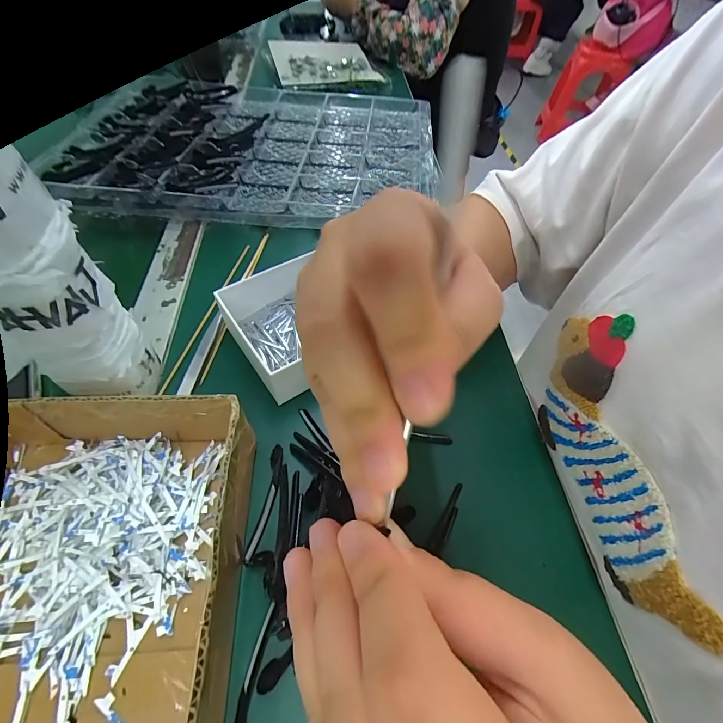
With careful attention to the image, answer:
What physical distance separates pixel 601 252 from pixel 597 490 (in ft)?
0.486

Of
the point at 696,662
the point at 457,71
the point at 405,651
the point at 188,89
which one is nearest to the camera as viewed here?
the point at 405,651

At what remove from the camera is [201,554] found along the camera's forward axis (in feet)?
0.703

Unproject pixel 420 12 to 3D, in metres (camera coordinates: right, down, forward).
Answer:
(0.113, -0.669, 0.686)

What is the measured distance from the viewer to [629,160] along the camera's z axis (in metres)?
0.200

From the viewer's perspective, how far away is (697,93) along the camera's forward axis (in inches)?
6.72

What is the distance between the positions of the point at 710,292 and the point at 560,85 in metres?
2.724

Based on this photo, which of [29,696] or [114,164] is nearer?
[29,696]

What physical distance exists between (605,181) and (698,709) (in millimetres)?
271

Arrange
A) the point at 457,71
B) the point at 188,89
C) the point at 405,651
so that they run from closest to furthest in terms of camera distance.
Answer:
the point at 405,651 → the point at 188,89 → the point at 457,71

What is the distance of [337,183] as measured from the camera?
42.6cm

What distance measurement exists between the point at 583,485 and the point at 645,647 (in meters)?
0.083

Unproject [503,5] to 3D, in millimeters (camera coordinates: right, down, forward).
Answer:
(308, -773, 778)

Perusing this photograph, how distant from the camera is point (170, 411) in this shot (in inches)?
8.76

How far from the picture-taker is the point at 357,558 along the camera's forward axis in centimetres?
9.4

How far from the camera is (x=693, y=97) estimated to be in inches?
6.79

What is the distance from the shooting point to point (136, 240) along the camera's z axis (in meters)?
0.414

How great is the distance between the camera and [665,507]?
179mm

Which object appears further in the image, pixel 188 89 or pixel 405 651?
pixel 188 89

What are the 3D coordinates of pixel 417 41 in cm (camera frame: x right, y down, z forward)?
(10.8, -62.2, 69.6)

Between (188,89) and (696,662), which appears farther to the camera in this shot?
(188,89)

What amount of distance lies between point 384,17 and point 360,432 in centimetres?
96.7

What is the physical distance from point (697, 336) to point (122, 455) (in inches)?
12.85
